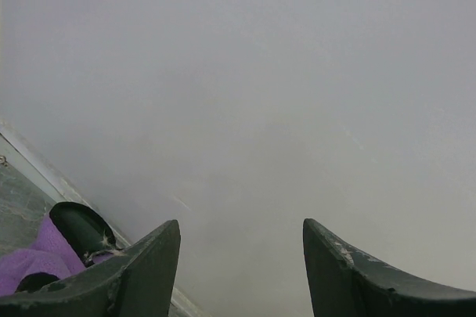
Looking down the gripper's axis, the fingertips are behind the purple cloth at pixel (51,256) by 0.040 m.
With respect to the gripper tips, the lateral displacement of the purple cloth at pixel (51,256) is 0.162 m to the left.
